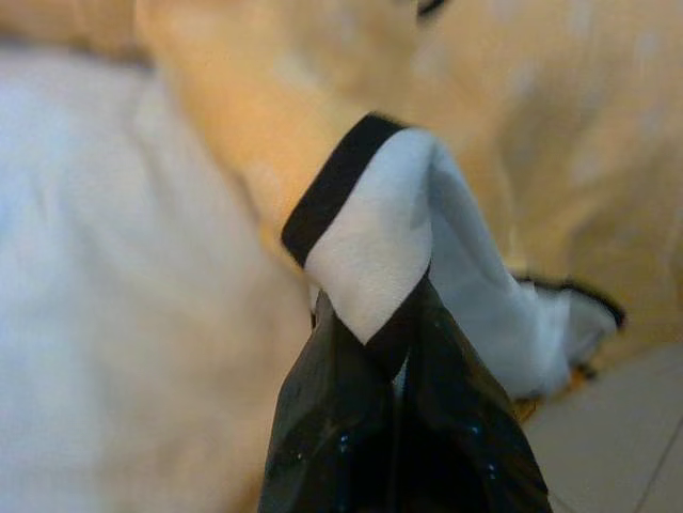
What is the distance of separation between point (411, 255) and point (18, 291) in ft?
0.38

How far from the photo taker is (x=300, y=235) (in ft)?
0.23

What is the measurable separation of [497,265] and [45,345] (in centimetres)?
12.1

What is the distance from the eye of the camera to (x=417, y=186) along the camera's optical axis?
0.07 meters

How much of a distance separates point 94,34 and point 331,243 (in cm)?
14.4

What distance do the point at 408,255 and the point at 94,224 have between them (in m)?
0.10

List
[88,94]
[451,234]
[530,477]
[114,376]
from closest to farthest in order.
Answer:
[530,477], [451,234], [114,376], [88,94]

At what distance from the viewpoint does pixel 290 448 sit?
0.06 m

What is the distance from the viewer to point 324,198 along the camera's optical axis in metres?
0.07

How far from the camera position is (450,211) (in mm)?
83

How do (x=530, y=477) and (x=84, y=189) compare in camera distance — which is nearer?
(x=530, y=477)

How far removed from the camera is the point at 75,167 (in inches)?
5.44

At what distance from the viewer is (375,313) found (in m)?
0.07

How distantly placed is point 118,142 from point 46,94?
0.04 metres

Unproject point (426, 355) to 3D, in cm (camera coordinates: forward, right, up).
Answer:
(6.4, 1.2, -1.4)

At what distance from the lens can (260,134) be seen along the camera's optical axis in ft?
0.28

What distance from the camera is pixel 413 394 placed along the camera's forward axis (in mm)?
62

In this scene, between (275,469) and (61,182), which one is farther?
(61,182)

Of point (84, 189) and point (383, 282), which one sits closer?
point (383, 282)

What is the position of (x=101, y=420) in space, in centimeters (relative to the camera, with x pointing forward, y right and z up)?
(11.3, -6.3, -4.2)

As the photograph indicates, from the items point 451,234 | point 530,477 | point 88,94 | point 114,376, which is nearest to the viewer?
point 530,477

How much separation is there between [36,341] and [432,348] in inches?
4.35

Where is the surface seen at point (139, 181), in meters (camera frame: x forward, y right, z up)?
(0.135, -0.064, 0.024)
